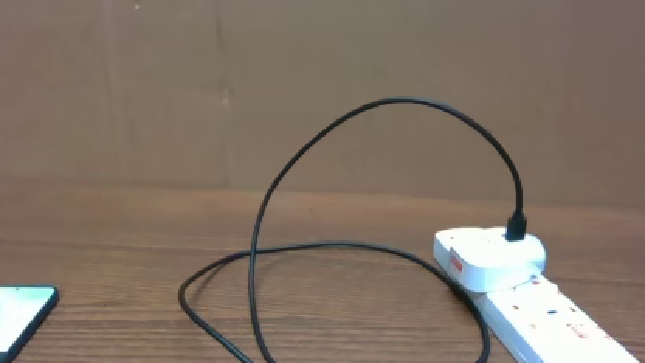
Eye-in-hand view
point <517, 109> z-depth (meters): 0.58
point <6, 61> camera range (meters): 0.61
true distance point <622, 110> to point <6, 61> (meters): 0.73
true distance point <101, 335> to point <582, 221> (meters): 0.50
3D dist point <521, 306> to point <517, 109> (meters): 0.28
estimated depth of point <582, 221> (meters): 0.57
